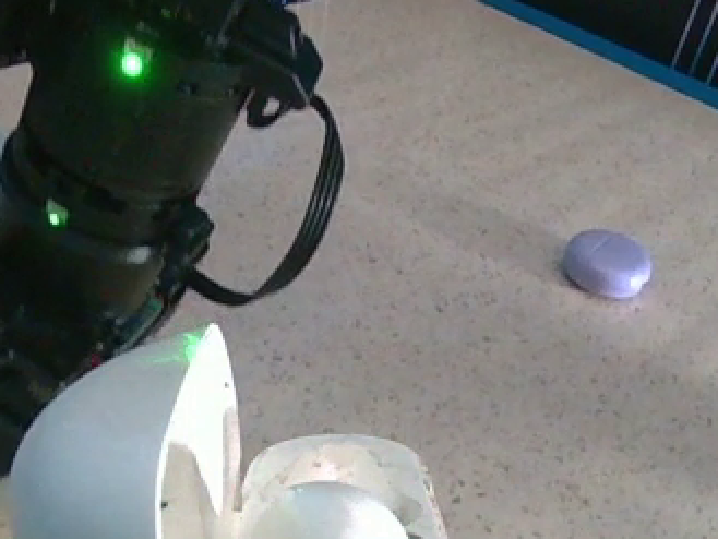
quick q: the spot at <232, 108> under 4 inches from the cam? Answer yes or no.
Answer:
no
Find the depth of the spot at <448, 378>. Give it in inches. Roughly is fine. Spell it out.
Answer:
seventeen inches
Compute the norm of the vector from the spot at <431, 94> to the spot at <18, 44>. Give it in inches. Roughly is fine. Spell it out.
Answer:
nineteen inches
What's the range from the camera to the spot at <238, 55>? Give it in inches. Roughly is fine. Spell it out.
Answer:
nine inches
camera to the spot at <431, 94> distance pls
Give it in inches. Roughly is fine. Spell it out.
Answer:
twenty-seven inches
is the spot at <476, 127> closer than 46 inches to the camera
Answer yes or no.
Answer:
yes
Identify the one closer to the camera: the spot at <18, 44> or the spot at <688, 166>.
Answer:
the spot at <18, 44>
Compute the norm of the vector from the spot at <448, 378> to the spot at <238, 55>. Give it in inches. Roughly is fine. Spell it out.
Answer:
nine inches
